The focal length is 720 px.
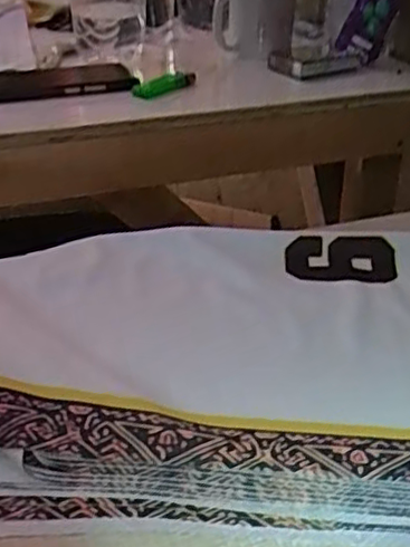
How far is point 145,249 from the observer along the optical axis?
566mm

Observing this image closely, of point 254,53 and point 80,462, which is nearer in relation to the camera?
point 80,462

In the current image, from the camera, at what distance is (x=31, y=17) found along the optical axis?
1.064 metres

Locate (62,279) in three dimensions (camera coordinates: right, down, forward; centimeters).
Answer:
(-11.0, 0.5, 54.9)

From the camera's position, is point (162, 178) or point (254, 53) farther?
point (254, 53)

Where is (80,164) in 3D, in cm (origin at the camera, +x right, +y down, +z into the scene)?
(-12.1, -10.4, 71.0)

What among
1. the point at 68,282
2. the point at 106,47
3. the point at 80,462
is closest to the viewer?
the point at 80,462

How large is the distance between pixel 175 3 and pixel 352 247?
603 millimetres

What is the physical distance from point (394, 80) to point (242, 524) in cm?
64.5

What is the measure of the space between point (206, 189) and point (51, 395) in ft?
1.399

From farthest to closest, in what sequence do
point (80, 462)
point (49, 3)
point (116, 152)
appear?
point (49, 3), point (116, 152), point (80, 462)

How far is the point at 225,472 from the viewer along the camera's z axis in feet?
1.246

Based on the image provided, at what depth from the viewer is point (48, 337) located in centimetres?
46.0

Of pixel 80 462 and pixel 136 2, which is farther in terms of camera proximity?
pixel 136 2

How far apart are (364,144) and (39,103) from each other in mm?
365

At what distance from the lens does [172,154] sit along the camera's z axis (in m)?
0.737

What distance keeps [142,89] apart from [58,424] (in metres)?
0.482

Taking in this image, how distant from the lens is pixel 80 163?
0.709 metres

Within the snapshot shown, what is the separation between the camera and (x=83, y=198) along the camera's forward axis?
2.455 ft

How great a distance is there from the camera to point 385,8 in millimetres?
873

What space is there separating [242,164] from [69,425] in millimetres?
455

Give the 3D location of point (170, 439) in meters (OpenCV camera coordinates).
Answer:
(-0.019, 0.092, 0.391)

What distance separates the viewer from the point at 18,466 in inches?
15.12
